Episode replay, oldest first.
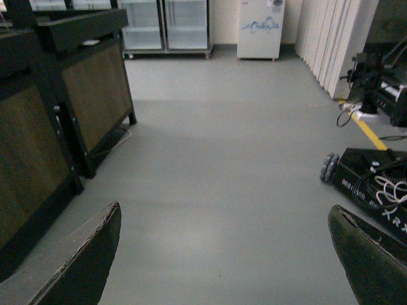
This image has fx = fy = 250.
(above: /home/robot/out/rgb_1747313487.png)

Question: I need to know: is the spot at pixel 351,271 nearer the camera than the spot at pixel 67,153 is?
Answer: Yes

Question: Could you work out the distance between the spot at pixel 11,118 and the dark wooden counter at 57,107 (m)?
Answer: The distance from the spot at pixel 11,118 to the dark wooden counter at 57,107 is 0.24 meters.

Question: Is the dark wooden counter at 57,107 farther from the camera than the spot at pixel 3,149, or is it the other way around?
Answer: Depth comparison of the dark wooden counter at 57,107 and the spot at pixel 3,149: the farther is the dark wooden counter at 57,107.

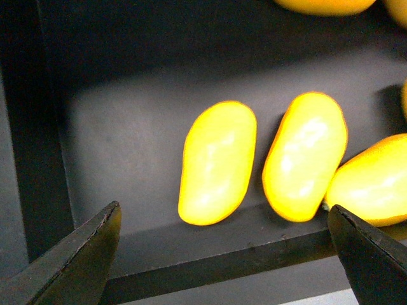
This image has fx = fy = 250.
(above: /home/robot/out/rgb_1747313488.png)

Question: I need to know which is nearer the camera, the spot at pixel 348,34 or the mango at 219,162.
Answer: In the comparison between the spot at pixel 348,34 and the mango at 219,162, the closer to the camera is the mango at 219,162.

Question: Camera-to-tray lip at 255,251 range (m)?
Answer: Relative to the camera, the tray lip at 255,251 sits at a depth of 0.20 meters.

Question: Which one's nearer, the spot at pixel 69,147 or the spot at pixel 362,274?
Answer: Between the spot at pixel 69,147 and the spot at pixel 362,274, the one closer to the camera is the spot at pixel 362,274.

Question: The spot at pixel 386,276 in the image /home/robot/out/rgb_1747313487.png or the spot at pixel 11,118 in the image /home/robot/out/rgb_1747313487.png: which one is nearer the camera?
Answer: Comparing the spot at pixel 386,276 in the image /home/robot/out/rgb_1747313487.png and the spot at pixel 11,118 in the image /home/robot/out/rgb_1747313487.png, the smaller distance from the camera belongs to the spot at pixel 386,276 in the image /home/robot/out/rgb_1747313487.png.

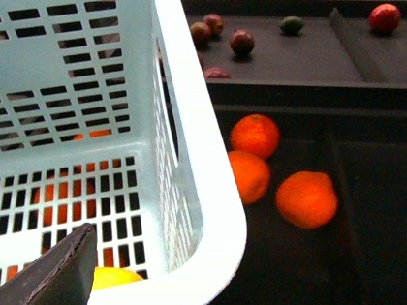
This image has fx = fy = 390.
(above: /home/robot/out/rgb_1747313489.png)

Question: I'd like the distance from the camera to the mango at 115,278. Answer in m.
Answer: The z-distance from the camera to the mango at 115,278 is 0.29 meters.

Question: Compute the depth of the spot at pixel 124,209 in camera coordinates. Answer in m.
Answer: The z-distance from the camera to the spot at pixel 124,209 is 0.38 meters.

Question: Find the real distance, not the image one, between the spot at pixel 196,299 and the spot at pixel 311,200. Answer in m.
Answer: The segment joining the spot at pixel 196,299 and the spot at pixel 311,200 has a length of 0.42 meters.

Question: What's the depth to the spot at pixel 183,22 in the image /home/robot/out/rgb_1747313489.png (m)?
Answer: The spot at pixel 183,22 in the image /home/robot/out/rgb_1747313489.png has a depth from the camera of 0.25 meters.

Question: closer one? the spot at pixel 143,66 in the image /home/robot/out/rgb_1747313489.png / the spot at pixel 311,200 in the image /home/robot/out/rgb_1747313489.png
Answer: Comparing the spot at pixel 143,66 in the image /home/robot/out/rgb_1747313489.png with the spot at pixel 311,200 in the image /home/robot/out/rgb_1747313489.png, the nearer to the camera is the spot at pixel 143,66 in the image /home/robot/out/rgb_1747313489.png.

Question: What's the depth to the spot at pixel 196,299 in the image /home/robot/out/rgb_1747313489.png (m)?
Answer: From where the picture was taken, the spot at pixel 196,299 in the image /home/robot/out/rgb_1747313489.png is about 0.14 meters away.

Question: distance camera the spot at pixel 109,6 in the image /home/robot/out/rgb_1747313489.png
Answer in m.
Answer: From where the picture was taken, the spot at pixel 109,6 in the image /home/robot/out/rgb_1747313489.png is about 0.33 meters away.

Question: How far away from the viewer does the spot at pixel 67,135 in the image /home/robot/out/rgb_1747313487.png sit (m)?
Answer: The distance between the lens and the spot at pixel 67,135 in the image /home/robot/out/rgb_1747313487.png is 1.14 meters.

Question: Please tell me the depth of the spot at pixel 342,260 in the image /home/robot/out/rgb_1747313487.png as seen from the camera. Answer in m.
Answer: The scene depth at the spot at pixel 342,260 in the image /home/robot/out/rgb_1747313487.png is 0.09 meters.

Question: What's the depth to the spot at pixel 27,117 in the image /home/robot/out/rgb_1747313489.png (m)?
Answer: Along the camera's viewing axis, the spot at pixel 27,117 in the image /home/robot/out/rgb_1747313489.png is 0.37 meters out.

